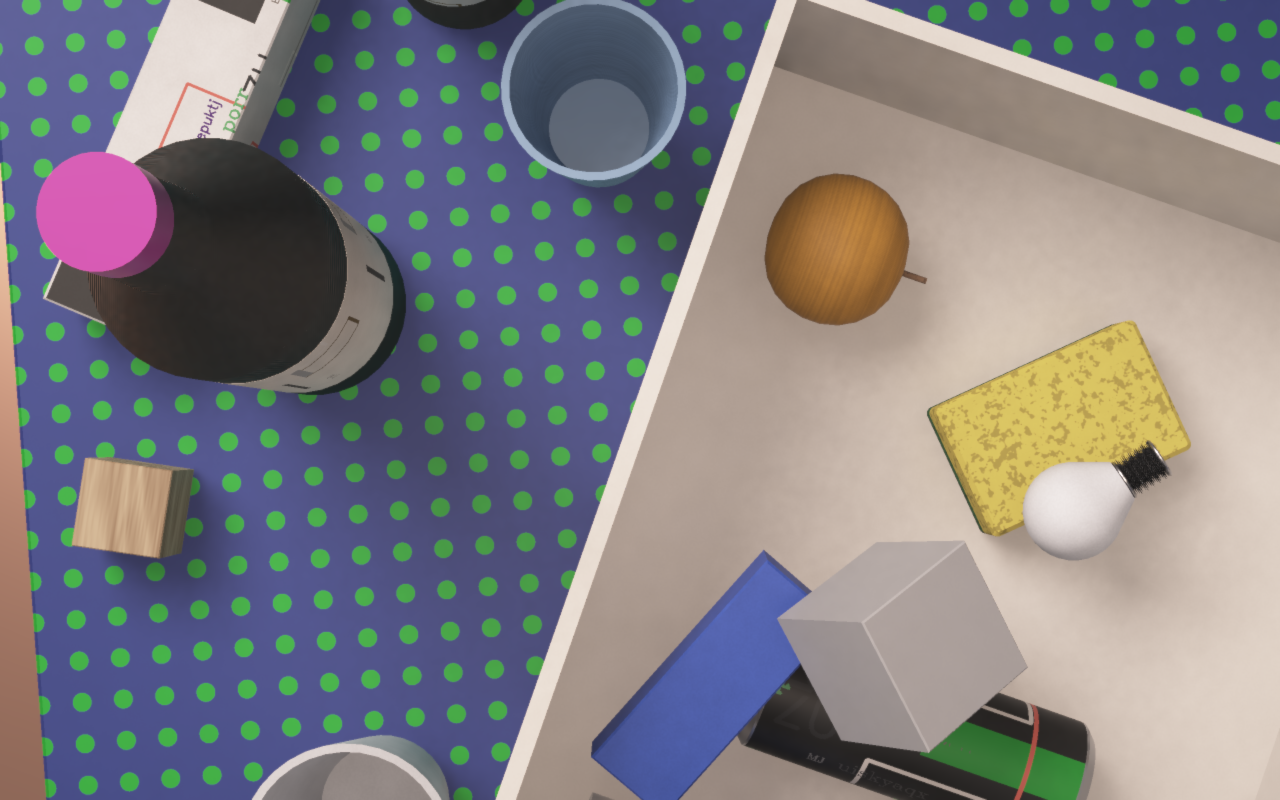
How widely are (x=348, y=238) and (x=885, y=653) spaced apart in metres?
0.23

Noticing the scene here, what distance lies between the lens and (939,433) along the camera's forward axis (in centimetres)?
73.5

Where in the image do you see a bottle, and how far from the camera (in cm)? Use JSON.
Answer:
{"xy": [226, 266], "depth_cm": 51.9}

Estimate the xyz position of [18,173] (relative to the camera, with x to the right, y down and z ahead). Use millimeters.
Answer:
(-259, -94, 753)

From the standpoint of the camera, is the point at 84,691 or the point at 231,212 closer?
the point at 231,212

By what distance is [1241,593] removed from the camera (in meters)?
0.74

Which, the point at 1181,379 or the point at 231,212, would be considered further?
the point at 1181,379

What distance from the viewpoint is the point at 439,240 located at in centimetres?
75.2

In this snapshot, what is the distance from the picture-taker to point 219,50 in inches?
27.99

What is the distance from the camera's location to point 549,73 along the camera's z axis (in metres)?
0.71

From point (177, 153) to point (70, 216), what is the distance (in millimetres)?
104

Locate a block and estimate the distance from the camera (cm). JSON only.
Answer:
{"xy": [132, 507], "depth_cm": 71.4}

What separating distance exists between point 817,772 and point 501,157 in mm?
286

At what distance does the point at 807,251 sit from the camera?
692mm

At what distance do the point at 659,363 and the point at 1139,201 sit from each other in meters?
0.24

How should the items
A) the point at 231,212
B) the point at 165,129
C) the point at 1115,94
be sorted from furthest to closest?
the point at 165,129, the point at 1115,94, the point at 231,212

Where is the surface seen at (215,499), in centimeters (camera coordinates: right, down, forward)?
(-17.6, 4.1, 74.9)

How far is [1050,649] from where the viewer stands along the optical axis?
74.5cm

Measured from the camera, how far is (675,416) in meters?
0.75
